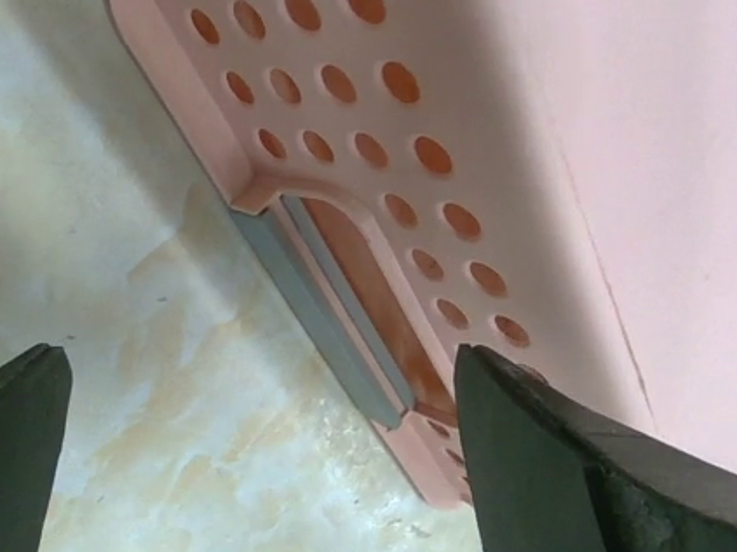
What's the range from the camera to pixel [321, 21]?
Around 0.125 m.
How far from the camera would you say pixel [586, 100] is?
Roughly 0.121 m.
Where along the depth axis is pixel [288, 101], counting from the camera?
Roughly 0.148 m.
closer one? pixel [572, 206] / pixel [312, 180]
It's pixel [572, 206].
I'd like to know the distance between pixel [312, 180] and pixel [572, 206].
Around 0.059 m.
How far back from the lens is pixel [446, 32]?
About 0.110 m from the camera.
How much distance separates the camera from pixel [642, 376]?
0.152 m, roughly.
